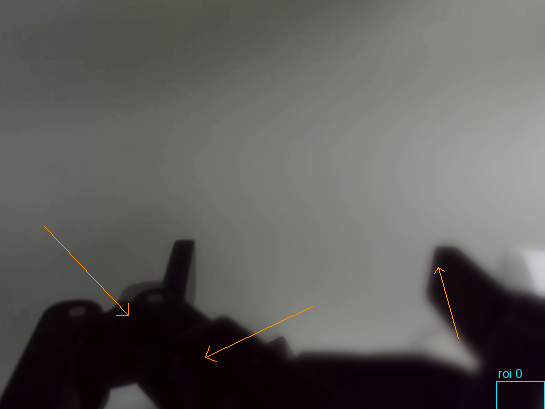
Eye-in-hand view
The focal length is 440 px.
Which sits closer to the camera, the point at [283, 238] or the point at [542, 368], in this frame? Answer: the point at [542, 368]
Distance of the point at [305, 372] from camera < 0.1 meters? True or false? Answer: true
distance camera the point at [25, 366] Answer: ~0.084 meters
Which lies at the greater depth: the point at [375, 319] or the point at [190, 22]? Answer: the point at [375, 319]
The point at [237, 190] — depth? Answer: ~0.451 meters
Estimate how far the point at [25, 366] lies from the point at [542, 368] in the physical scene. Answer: ~0.103 meters
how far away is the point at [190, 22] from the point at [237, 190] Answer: ~0.167 meters
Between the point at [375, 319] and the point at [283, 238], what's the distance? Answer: ~0.144 meters
